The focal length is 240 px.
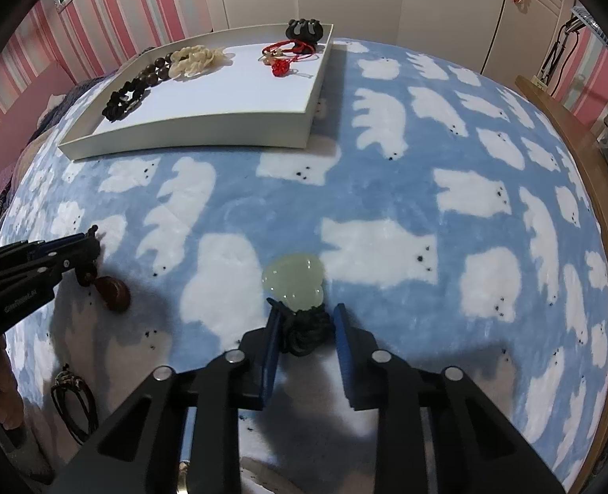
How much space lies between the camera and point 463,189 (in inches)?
5.99

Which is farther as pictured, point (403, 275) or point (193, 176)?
point (193, 176)

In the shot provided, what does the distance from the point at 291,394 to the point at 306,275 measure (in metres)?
0.07

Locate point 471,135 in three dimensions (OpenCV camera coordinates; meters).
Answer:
(0.159, -0.107, 0.174)

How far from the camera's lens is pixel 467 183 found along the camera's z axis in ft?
0.50

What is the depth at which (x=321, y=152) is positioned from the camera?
170 millimetres

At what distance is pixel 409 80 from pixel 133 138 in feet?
0.97

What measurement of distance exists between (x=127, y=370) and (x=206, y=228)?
0.11m

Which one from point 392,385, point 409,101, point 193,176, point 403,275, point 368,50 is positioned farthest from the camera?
point 368,50

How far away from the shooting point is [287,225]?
14.7cm

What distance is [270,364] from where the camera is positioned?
0.254 feet

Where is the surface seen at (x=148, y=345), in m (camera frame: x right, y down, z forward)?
(-0.097, 0.061, 0.120)

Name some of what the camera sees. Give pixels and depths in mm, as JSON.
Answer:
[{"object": "pale green jade pendant", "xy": [292, 278], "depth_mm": 131}]

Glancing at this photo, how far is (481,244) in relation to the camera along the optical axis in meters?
0.14

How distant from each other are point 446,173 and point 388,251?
3.39 inches

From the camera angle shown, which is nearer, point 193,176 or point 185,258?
point 185,258

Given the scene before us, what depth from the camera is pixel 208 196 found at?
159mm

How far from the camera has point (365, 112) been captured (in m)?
0.19
